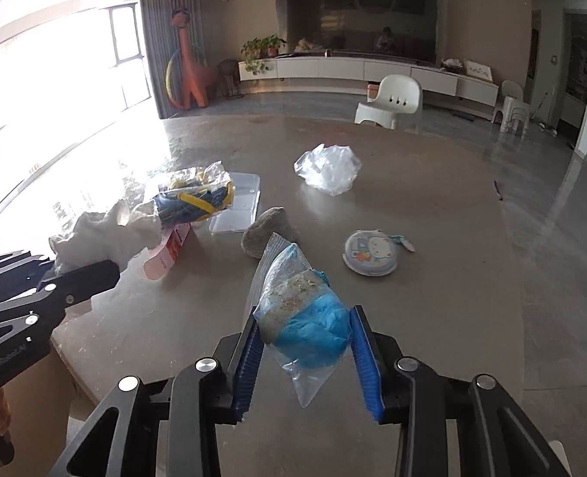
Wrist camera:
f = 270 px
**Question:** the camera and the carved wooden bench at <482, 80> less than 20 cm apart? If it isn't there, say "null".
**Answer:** null

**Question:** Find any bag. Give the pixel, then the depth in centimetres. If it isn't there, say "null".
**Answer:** <304, 313>, 11 cm

